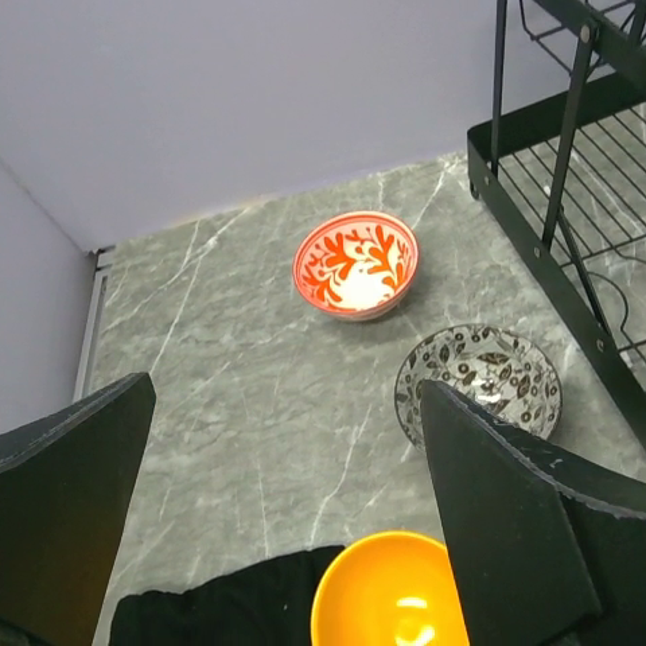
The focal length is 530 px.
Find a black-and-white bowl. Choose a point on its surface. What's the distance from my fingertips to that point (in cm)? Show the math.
Where the fingertips would meet: pixel (285, 389), depth ~ 14.9 cm
Black-and-white bowl: pixel (481, 385), depth ~ 43.0 cm
Forward = object depth - fingertip depth = 43.0 - 14.9 = 28.1 cm
Right of the fingertips ~ 14.9 cm
Down from the fingertips ~ 3.1 cm
Distance = sqrt(forward**2 + right**2 + down**2) = sqrt(28.1**2 + 14.9**2 + 3.1**2) = 32.0 cm
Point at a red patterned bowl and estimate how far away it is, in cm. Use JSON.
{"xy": [355, 265], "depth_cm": 52.3}
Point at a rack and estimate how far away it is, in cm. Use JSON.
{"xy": [631, 242], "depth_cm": 47.2}
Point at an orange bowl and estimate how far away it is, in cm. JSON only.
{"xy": [397, 592], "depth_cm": 35.6}
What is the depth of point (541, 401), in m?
0.387
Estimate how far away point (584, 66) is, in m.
0.285
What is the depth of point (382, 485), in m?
0.422
